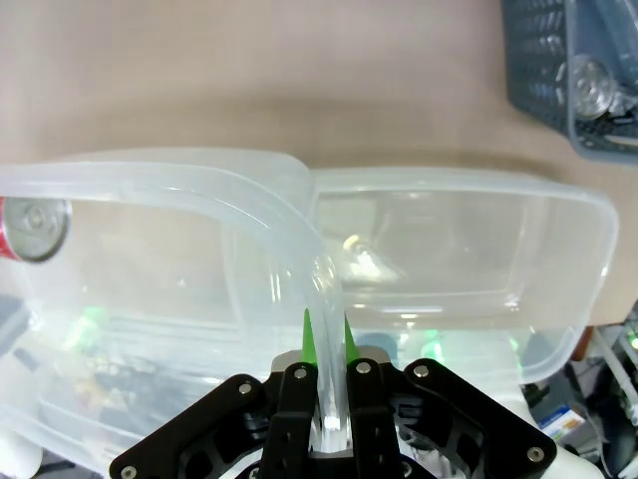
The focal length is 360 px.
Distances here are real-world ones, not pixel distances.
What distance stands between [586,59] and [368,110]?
0.752ft

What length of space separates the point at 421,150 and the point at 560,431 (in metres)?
1.619

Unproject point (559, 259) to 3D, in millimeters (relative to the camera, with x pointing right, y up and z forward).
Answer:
(256, -14, 327)

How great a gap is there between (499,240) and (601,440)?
212.4 cm

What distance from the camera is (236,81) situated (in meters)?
0.294

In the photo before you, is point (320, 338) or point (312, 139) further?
point (312, 139)

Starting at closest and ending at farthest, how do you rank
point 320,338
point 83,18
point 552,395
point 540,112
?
point 320,338, point 540,112, point 83,18, point 552,395

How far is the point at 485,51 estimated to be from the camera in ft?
0.862

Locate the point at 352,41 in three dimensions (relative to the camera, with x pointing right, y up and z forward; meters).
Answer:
(0.028, 0.173, 0.272)

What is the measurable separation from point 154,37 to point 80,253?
267 mm

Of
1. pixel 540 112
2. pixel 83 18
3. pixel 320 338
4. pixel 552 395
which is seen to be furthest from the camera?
pixel 552 395

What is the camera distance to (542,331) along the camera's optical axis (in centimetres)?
33.9

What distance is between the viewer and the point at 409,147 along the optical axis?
0.313 m

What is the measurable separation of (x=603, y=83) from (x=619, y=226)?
174 millimetres

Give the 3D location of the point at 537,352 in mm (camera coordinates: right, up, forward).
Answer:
(228, -110, 318)

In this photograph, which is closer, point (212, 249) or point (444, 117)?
point (444, 117)

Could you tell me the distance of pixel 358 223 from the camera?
1.158ft

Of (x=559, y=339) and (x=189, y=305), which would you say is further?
(x=189, y=305)

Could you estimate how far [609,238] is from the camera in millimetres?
232

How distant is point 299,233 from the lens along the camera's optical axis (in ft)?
0.360

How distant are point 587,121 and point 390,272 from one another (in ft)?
0.867

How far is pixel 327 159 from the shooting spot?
32.5 centimetres

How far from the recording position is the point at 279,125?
312 mm
